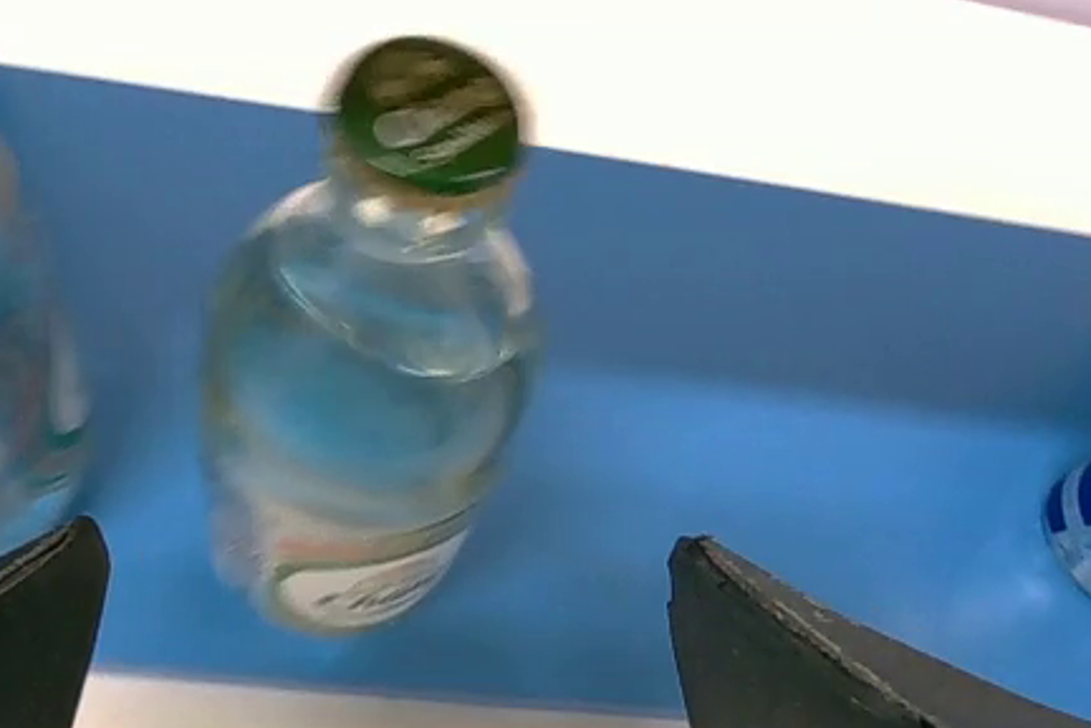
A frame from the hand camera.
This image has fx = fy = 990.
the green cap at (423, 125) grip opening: 1.0 inches
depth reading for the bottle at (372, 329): 6.1 inches
